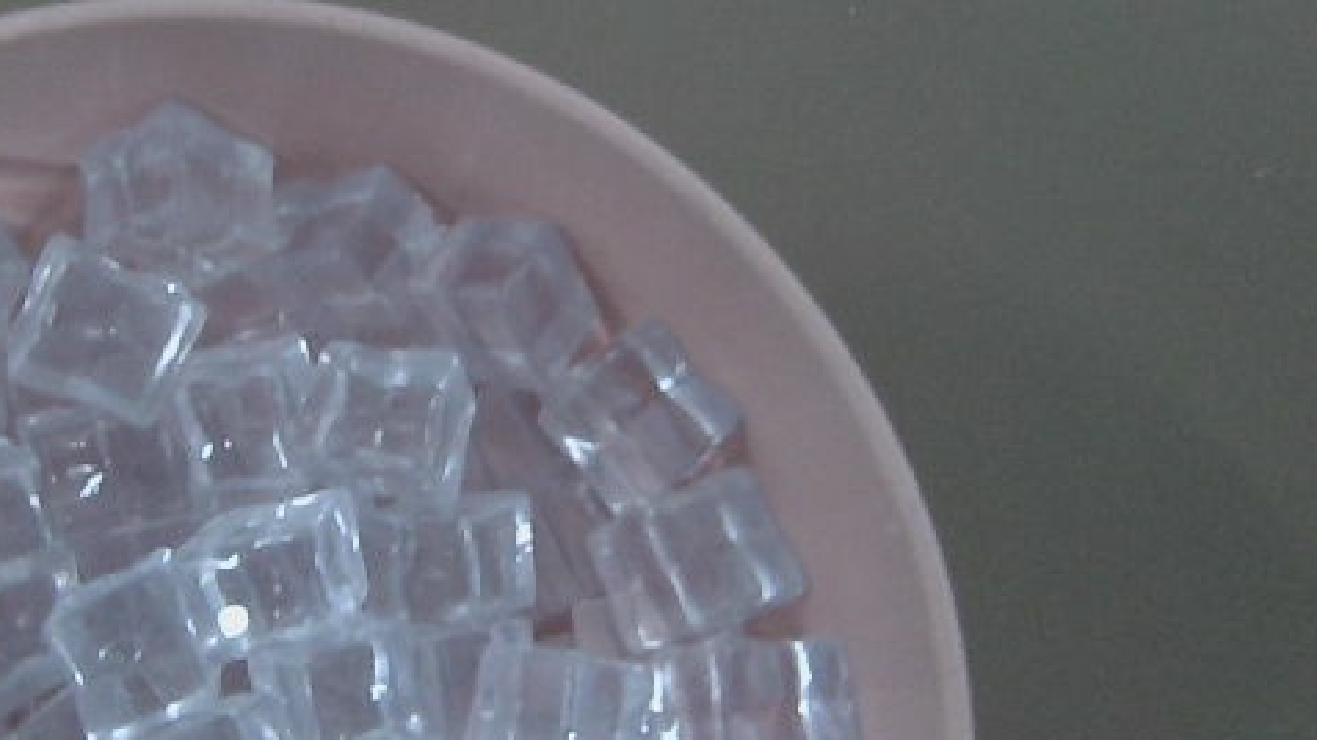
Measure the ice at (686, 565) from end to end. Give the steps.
Real span ≈ 3.3 cm
Opposite edges: (610, 599), (777, 526)
Apparent span = √((777 - 610)² + (599 - 526)²) = 182 px
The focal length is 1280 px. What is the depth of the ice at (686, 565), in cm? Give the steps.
Distance = focal length · real span / apparent span = 1280 · 3.3 / 182 = 23.2 cm
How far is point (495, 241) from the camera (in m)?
0.24
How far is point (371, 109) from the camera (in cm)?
24.1
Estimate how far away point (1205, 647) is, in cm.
27.2
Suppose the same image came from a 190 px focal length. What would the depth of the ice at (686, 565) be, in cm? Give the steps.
Distance = focal length · real span / apparent span = 190 · 3.3 / 182 = 3.4 cm
